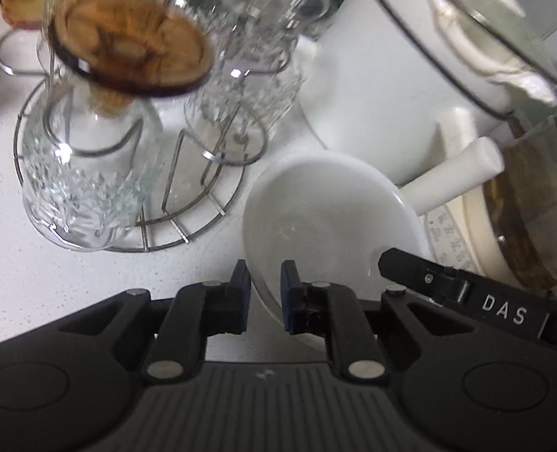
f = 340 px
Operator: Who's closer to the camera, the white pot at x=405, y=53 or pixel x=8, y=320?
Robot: pixel x=8, y=320
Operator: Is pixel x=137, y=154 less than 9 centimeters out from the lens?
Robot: no
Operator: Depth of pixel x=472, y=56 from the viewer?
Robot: 16.5 centimeters
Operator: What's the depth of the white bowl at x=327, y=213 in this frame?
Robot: 22.0 centimeters
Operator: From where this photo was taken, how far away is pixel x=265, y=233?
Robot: 19.4 centimeters
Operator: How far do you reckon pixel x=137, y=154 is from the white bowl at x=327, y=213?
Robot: 12.9 centimeters
